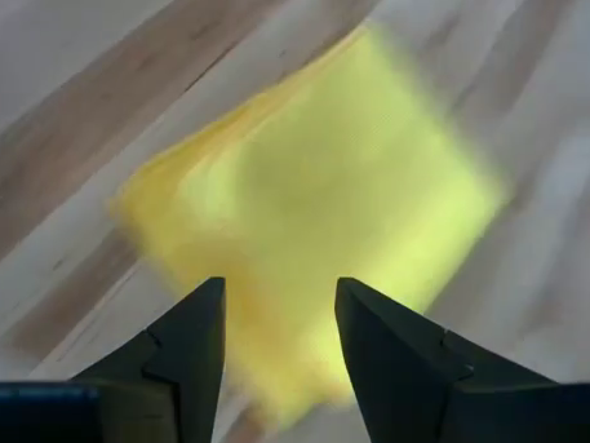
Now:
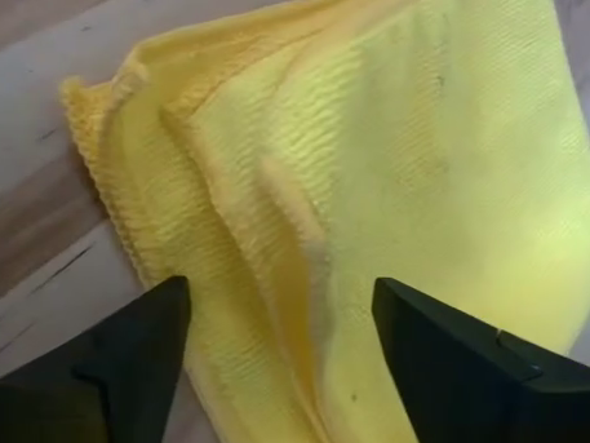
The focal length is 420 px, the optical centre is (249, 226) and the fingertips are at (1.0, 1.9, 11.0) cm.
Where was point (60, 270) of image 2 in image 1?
[121, 287]
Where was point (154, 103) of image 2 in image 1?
[153, 194]
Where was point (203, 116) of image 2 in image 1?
[177, 196]
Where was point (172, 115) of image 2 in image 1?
[162, 198]
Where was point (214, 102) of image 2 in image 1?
[182, 186]
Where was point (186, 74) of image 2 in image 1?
[167, 174]
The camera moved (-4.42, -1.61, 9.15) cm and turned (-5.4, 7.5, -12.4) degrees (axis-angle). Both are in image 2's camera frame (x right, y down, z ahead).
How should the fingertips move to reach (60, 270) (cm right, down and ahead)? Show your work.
Same point in image 1: (121, 287)
Lens distortion: small
With the camera's turn undone = (121, 287) rotated by (5.4, -7.5, 12.4) degrees = (53, 213)
Disparity in y = 213 - 270 = -57 px
Pixels from centre = 213 - 226 = -13 px
Depth = (focal length * move down - pixels from centre * move ahead) / disparity = (420 * (-1.61) - (-13) * 9.15) / (-57) = (-676.2 - (-118.95)) / (-57) = -557.25 / (-57) = 9.8 cm
Right of the camera = (x - centre x) * depth / focal length = (60 - 249) * 9.8 / 420 = -4.4 cm
Down from the camera = (y - centre y) * depth / focal length = (270 - 226) * 9.8 / 420 = 1.0 cm
From the fingertips = (right, down, depth) - fingertips = (-4.4, 1.0, 9.8) - (1.0, 1.9, 11.0) = (-5.4, -0.9, -1.2) cm
Between the fingers? no
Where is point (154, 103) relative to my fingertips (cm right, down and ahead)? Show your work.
Same point in image 1: (153, 194)
Lens distortion: small
With the camera's turn undone = (153, 194) rotated by (5.4, -7.5, 12.4) degrees = (106, 125)
Disparity in x = 106 - 154 = -48 px
Pixels from centre = 106 - 249 = -143 px
Depth = (focal length * move right - pixels from centre * move ahead) / disparity = (420 * (-4.42) - (-143) * 9.15) / (-48) = (-1856.4 - (-1308.45)) / (-48) = -547.95 / (-48) = 11.4 cm
Right of the camera = (x - centre x) * depth / focal length = (154 - 249) * 11.4 / 420 = -2.6 cm
Down from the camera = (y - centre y) * depth / focal length = (103 - 226) * 11.4 / 420 = -3.3 cm
From the fingertips = (right, down, depth) - fingertips = (-2.6, -3.3, 11.4) - (1.0, 1.9, 11.0) = (-3.6, -5.2, 0.4) cm
Between the fingers? no
